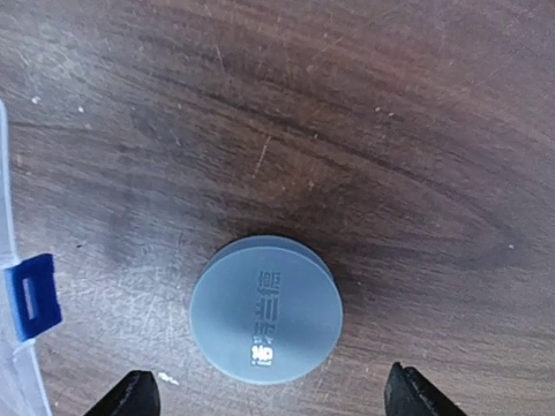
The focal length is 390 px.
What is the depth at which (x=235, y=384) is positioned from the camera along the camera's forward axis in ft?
0.484

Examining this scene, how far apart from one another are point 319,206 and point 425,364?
8.3 centimetres

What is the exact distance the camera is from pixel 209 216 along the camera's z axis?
0.138 meters

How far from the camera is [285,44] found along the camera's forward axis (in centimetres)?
13.0

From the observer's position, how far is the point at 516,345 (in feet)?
0.490

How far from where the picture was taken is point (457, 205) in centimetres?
13.9

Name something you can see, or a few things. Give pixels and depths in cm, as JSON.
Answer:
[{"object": "grey cap", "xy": [267, 307], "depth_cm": 12.4}, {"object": "blue latch", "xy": [32, 296], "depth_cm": 10.6}]

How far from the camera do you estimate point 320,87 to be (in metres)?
0.132

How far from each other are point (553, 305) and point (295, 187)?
0.438 ft

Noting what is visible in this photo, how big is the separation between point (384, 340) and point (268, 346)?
0.166 ft

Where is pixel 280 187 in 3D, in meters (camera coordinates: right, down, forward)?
(0.001, -0.007, 0.137)

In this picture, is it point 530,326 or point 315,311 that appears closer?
point 315,311

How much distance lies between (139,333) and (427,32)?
6.36 inches

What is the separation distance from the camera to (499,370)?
151 mm

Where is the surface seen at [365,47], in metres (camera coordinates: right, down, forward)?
(0.032, -0.057, 0.131)

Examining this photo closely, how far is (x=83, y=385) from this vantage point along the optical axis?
147 mm
